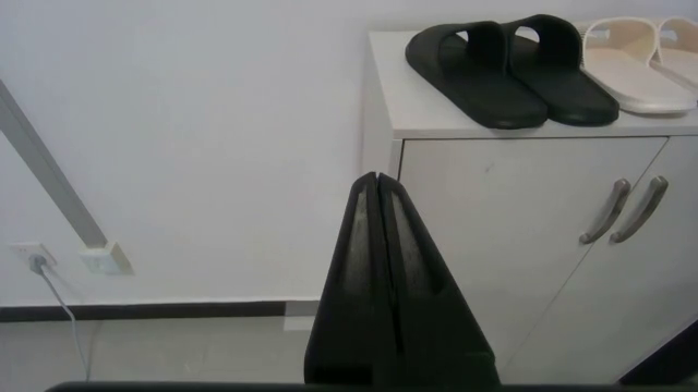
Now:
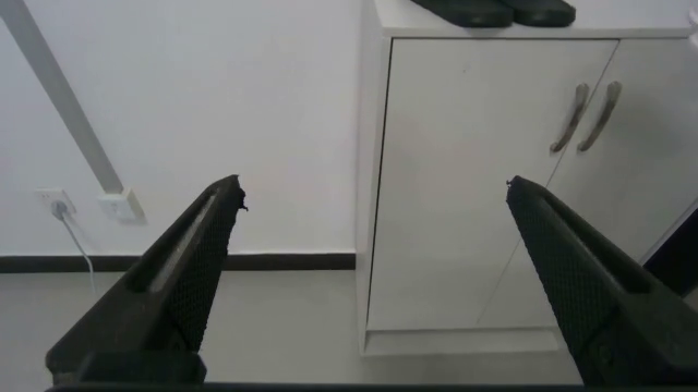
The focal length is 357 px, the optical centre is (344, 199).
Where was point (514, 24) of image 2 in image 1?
[548, 122]
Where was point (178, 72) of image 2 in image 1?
[163, 128]
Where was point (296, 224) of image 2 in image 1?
[292, 275]
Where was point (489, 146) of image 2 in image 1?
[511, 240]
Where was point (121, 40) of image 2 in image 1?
[99, 97]
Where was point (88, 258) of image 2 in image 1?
[67, 308]
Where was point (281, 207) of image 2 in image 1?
[277, 259]
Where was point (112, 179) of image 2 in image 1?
[95, 234]
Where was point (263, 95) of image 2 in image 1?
[256, 151]
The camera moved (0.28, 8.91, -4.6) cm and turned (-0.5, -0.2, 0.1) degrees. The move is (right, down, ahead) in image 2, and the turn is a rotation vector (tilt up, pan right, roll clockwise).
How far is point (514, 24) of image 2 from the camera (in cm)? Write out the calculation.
Match in image 1: (548, 122)
Lens distortion: small
Corrected for the turn = (548, 122) rotated by (0.5, 0.2, -0.1) degrees = (550, 118)
Disparity in y = 118 - 24 = 94 px
Pixels from centre = 118 - 199 = -81 px
Depth = (focal length · move down - pixels from centre · move ahead) / disparity = (357 · 8.91 - (-81) · (-4.6)) / 94 = (3180.87 - 372.6) / 94 = 2808.27 / 94 = 29.9 cm
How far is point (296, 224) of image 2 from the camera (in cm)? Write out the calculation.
Match in image 1: (292, 275)
Lens distortion: small
Corrected for the turn = (292, 275) rotated by (0.5, 0.2, -0.1) degrees = (293, 272)
Disparity in y = 272 - 224 = 48 px
Pixels from centre = 272 - 199 = 73 px
Depth = (focal length · move down - pixels from centre · move ahead) / disparity = (357 · 8.91 - 73 · (-4.6)) / 48 = (3180.87 - (-335.8)) / 48 = 3516.67 / 48 = 73.3 cm
